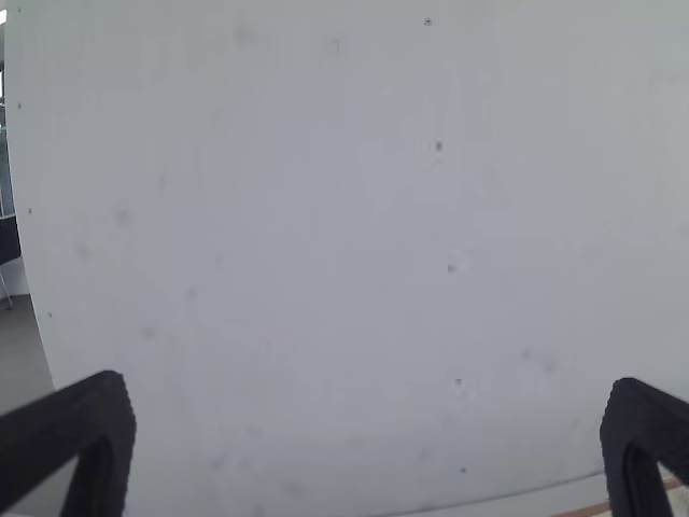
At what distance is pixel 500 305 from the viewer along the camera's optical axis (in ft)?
2.47

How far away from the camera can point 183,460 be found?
2.612 ft

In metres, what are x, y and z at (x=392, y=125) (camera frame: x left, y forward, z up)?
(-0.026, 0.701, 0.173)

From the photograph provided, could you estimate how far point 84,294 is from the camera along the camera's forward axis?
2.428 feet

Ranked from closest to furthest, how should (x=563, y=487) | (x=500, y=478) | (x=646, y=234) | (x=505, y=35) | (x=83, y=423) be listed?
(x=83, y=423) < (x=563, y=487) < (x=505, y=35) < (x=646, y=234) < (x=500, y=478)

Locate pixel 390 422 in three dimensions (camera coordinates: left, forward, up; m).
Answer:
(-0.026, 0.786, -0.208)

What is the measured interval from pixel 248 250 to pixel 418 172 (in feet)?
0.76

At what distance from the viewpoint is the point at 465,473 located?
2.645ft

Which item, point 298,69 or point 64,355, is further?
point 64,355

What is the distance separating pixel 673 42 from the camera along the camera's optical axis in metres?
0.67

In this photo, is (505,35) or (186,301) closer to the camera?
(505,35)

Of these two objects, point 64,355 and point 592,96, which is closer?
point 592,96

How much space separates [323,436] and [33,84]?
65.1 centimetres

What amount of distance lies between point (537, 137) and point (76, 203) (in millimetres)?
613

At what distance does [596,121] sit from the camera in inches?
27.63

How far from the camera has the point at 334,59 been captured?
680 millimetres

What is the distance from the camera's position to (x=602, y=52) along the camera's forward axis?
0.68 metres

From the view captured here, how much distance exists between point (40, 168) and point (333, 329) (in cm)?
47.1

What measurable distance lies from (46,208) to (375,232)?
1.512ft

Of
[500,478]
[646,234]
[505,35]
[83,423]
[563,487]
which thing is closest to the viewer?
[83,423]

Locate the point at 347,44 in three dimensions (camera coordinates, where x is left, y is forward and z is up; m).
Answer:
(0.029, 0.676, 0.272)

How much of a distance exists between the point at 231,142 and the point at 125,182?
0.509ft

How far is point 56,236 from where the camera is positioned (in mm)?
721
